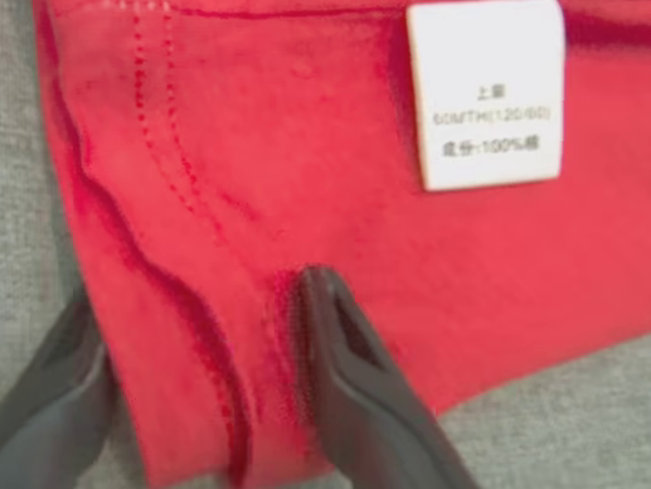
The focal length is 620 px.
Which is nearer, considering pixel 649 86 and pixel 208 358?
pixel 208 358

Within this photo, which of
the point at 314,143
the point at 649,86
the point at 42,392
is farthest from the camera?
the point at 649,86

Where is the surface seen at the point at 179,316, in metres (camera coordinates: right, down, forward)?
(-0.021, 0.011, 0.089)

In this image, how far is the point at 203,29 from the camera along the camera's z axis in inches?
3.92

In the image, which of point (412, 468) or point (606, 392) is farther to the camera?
point (606, 392)

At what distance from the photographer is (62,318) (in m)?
0.080

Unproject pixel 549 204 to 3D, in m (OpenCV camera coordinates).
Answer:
(0.043, -0.008, 0.132)

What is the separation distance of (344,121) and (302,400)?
0.166 ft

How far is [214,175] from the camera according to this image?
0.100 meters

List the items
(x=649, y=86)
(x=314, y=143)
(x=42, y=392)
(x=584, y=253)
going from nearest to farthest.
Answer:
(x=42, y=392), (x=314, y=143), (x=584, y=253), (x=649, y=86)

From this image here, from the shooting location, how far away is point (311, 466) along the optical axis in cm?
9.3

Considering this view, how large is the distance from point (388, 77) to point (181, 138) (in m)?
0.043

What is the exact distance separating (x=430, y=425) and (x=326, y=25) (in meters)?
0.072

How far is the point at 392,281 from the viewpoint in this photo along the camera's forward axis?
110 millimetres

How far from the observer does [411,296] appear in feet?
0.363

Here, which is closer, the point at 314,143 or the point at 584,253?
the point at 314,143

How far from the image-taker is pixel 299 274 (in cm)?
10.1

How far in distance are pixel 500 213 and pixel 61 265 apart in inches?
3.26

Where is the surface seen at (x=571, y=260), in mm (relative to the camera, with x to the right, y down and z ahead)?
(47, 3, 131)

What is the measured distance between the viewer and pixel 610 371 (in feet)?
0.422

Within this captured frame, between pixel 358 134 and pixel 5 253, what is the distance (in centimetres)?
6.6

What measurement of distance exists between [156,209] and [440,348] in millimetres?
54

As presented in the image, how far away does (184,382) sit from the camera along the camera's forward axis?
0.086 m
